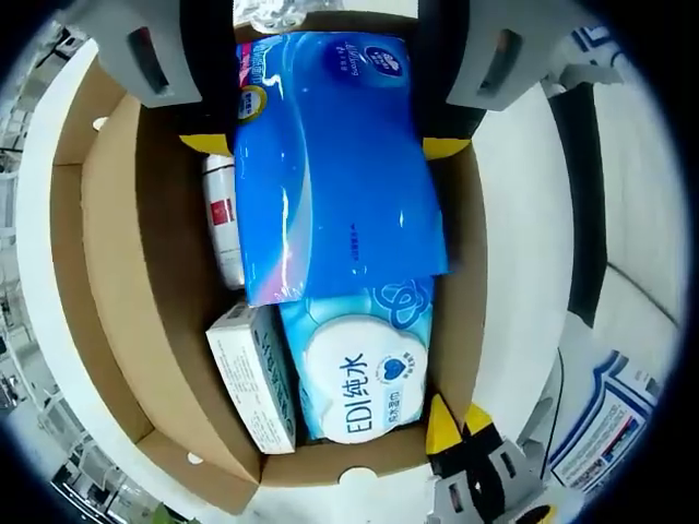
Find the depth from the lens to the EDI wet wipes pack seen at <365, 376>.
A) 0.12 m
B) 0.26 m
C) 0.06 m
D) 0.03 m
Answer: A) 0.12 m
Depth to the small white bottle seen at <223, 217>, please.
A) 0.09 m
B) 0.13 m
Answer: B) 0.13 m
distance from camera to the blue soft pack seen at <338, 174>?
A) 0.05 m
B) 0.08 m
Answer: B) 0.08 m
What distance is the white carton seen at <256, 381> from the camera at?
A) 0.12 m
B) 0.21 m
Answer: A) 0.12 m
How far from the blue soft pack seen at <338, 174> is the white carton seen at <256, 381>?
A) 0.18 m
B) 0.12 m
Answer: B) 0.12 m
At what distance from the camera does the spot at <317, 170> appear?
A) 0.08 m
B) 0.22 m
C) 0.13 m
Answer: A) 0.08 m
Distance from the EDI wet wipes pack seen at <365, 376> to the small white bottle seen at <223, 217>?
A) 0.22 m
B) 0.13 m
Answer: B) 0.13 m
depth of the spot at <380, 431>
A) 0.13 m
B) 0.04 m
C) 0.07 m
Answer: A) 0.13 m
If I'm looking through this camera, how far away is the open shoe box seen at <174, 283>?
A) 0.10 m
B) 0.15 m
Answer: A) 0.10 m
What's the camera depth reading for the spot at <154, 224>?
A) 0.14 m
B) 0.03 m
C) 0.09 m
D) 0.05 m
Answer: C) 0.09 m
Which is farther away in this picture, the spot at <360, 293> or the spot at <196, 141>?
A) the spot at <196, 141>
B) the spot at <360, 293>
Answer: B) the spot at <360, 293>
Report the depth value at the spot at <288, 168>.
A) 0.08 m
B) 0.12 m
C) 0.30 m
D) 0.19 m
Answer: A) 0.08 m
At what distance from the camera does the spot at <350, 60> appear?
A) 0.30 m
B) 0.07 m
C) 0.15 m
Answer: B) 0.07 m
